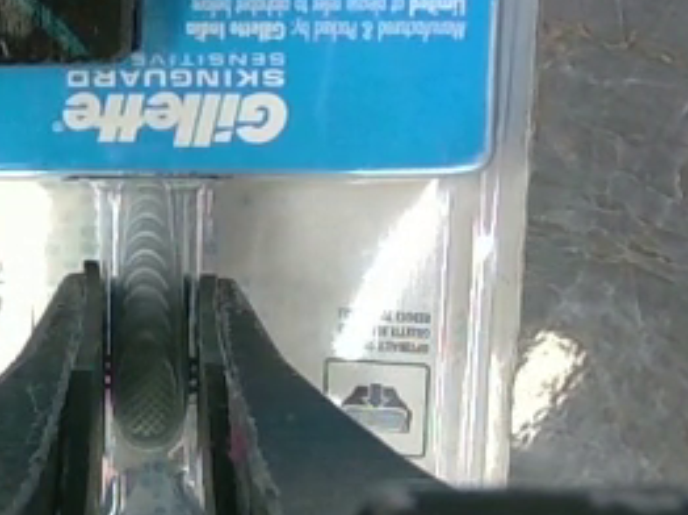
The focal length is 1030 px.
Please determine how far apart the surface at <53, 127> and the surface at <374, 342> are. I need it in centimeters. 5.9 cm
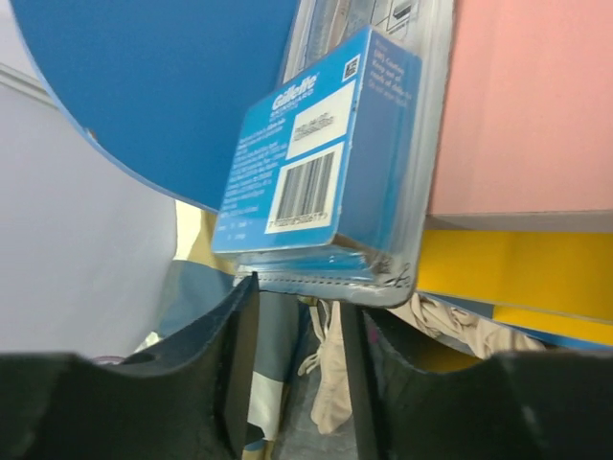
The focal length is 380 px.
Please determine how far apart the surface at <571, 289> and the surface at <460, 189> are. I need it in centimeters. 13.2 cm
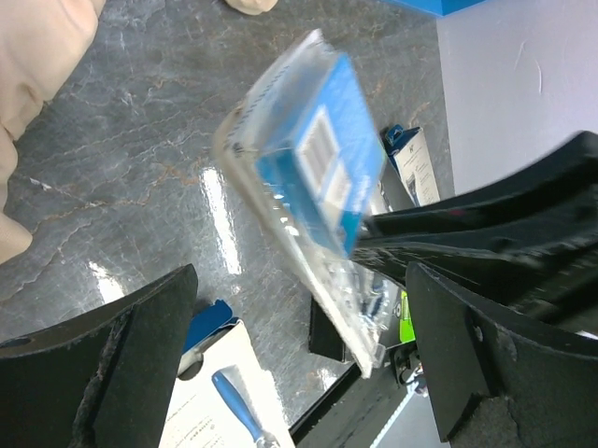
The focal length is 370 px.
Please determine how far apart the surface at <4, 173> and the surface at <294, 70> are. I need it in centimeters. 18.2 cm
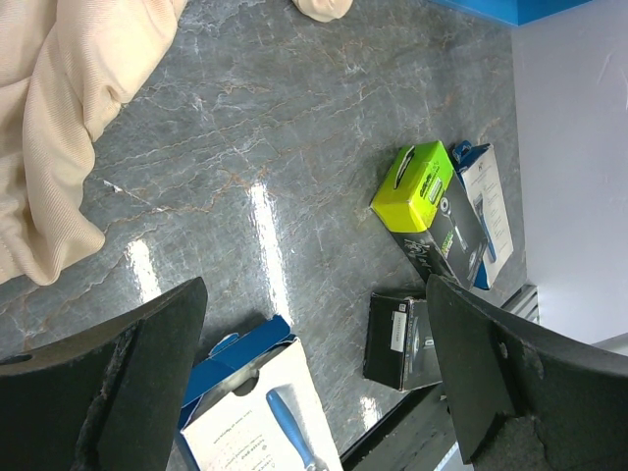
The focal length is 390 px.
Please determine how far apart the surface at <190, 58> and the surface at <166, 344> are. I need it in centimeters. 24.6 cm
